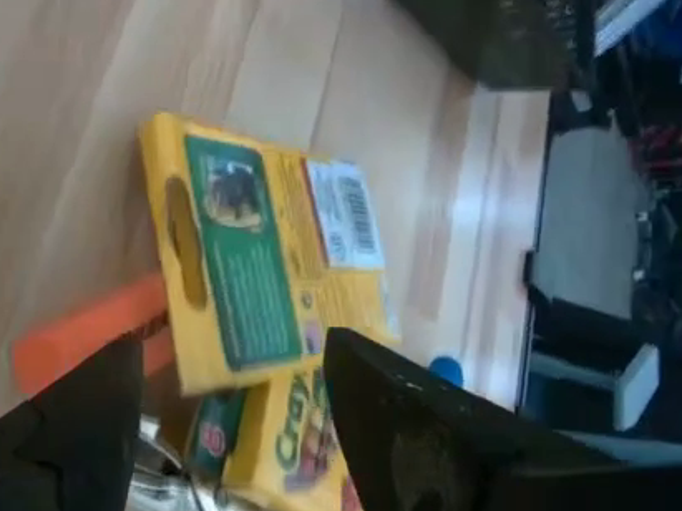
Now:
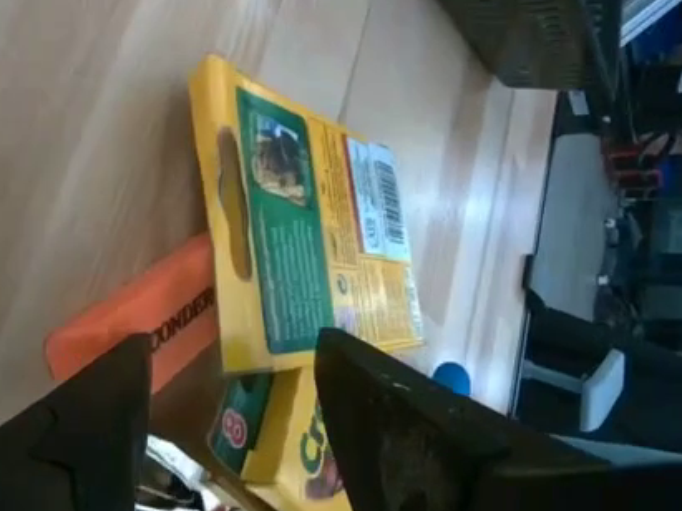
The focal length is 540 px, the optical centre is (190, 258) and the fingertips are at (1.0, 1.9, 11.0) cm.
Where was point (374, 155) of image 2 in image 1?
[338, 172]
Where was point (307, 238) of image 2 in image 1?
[266, 261]
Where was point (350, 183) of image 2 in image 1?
[312, 203]
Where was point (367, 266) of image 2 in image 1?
[334, 279]
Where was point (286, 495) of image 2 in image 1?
[266, 492]
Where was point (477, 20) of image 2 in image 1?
[452, 31]
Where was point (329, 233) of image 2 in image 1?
[290, 253]
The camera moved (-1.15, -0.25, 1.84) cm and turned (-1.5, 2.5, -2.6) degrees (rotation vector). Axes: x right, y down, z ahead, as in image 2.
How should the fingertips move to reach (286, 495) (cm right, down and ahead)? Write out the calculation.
In image 1: (266, 492)
Lens distortion: small
Corrected for the turn = (266, 492) rotated by (1.5, -2.5, 2.6) degrees = (231, 477)
Shift in x = 231 - 286 = -55 px
Pixels from centre = 231 - 190 = 41 px
Depth = (focal length * move right - pixels from centre * move ahead) / shift = (540 * (-1.15) - 41 * 1.84) / (-55) = (-621 - 75.44) / (-55) = -696.44 / (-55) = 12.7 cm
Right of the camera = (x - centre x) * depth / focal length = (286 - 190) * 12.7 / 540 = 2.3 cm
Down from the camera = (y - centre y) * depth / focal length = (495 - 258) * 12.7 / 540 = 5.6 cm
From the fingertips = (right, down, depth) - fingertips = (2.3, 5.6, 12.7) - (1.0, 1.9, 11.0) = (1.3, 3.7, 1.7) cm
Between the fingers? no
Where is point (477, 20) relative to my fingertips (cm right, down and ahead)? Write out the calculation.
In image 1: (452, 31)
Lens distortion: small
Corrected for the turn = (452, 31) rotated by (1.5, -2.5, 2.6) degrees = (436, 31)
Shift in x = 436 - 477 = -41 px
Pixels from centre = 436 - 190 = 246 px
Depth = (focal length * move right - pixels from centre * move ahead) / shift = (540 * (-1.15) - 246 * 1.84) / (-41) = (-621 - 452.64) / (-41) = -1073.64 / (-41) = 26.2 cm
Right of the camera: about 14.1 cm
Down from the camera: about -11.7 cm
From the fingertips = (right, down, depth) - fingertips = (14.1, -11.7, 26.2) - (1.0, 1.9, 11.0) = (13.1, -13.6, 15.2) cm
Between the fingers? no
